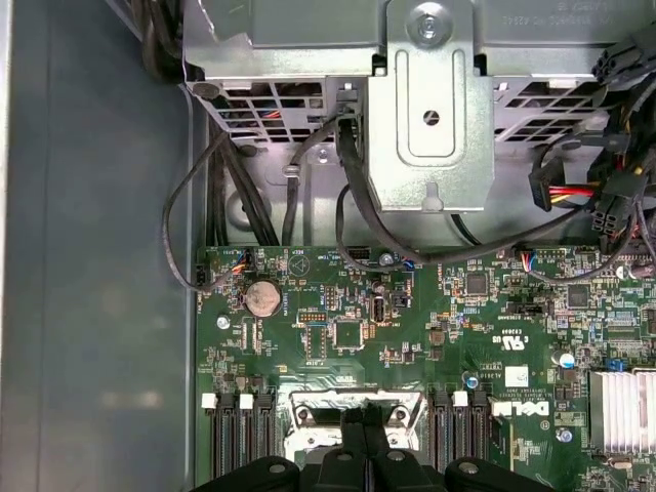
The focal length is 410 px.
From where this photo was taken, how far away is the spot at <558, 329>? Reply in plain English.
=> 23.1cm or so.
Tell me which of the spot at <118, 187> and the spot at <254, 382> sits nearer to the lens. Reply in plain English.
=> The spot at <118, 187> is closer.
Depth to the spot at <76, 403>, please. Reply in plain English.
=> The spot at <76, 403> sits about 13.2cm away.
